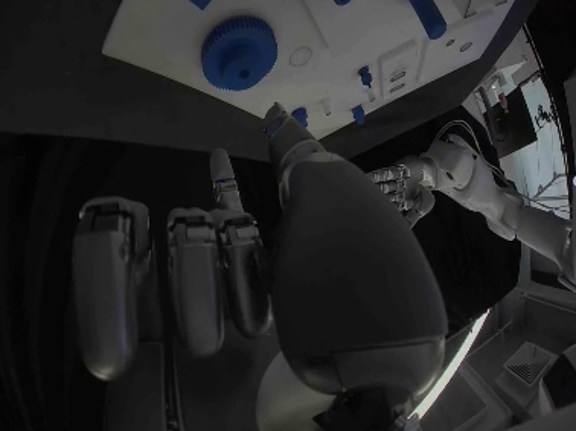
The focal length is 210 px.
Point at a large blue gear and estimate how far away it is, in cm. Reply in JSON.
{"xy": [243, 51], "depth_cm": 13.3}
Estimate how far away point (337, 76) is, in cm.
22.9
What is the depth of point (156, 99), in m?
0.169
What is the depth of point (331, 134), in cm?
42.2
